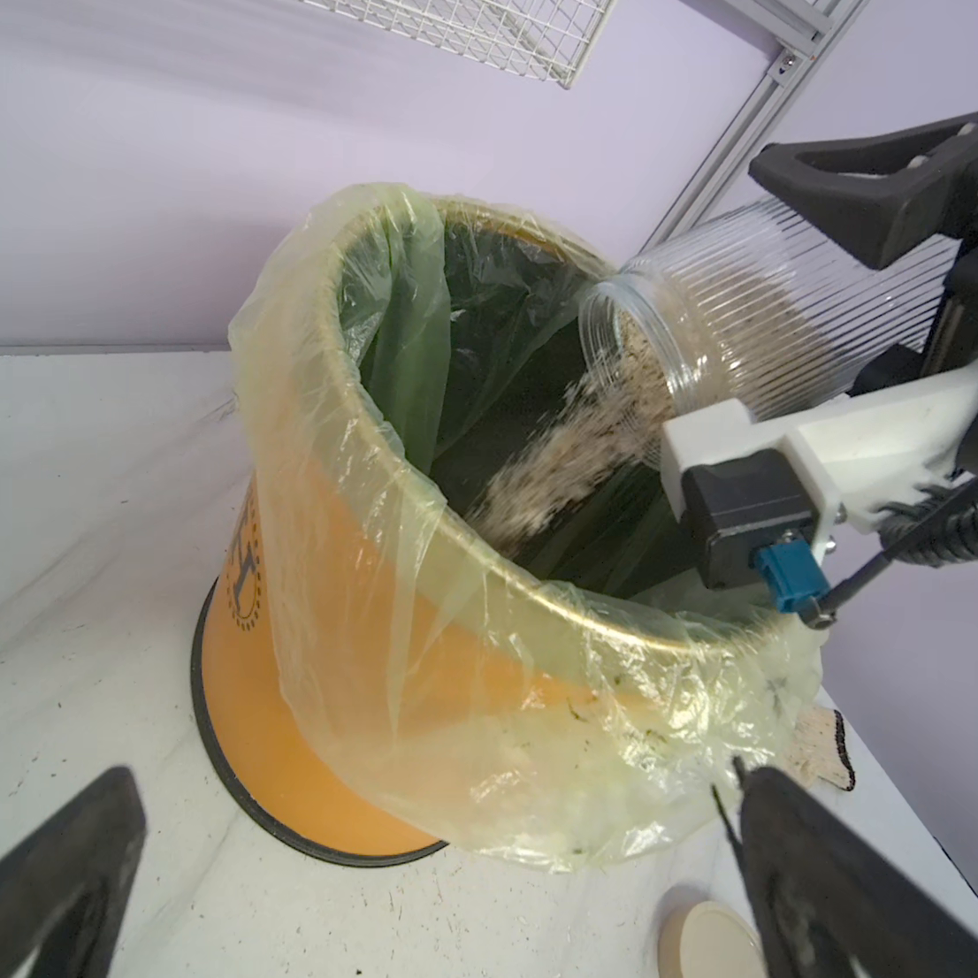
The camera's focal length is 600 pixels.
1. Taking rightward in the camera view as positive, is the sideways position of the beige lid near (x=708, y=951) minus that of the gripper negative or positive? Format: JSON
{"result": "positive"}
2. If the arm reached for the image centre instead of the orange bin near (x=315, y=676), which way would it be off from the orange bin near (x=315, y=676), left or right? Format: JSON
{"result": "right"}
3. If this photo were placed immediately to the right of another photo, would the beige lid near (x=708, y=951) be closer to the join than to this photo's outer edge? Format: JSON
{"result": "no"}
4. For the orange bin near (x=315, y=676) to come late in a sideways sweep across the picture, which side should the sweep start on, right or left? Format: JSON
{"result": "right"}
